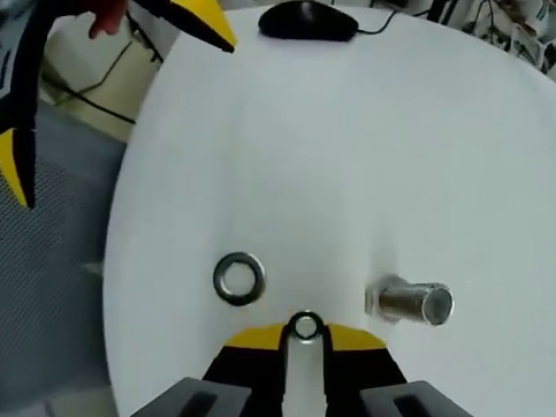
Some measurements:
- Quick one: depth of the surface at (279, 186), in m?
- 0.171 m
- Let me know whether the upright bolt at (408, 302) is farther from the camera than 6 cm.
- Yes
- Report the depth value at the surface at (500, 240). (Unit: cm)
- 14.0 cm
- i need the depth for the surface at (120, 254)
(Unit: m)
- 0.169 m
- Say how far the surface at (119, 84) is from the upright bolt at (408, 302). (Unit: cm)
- 190.4 cm
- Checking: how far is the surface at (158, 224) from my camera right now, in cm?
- 17.2 cm
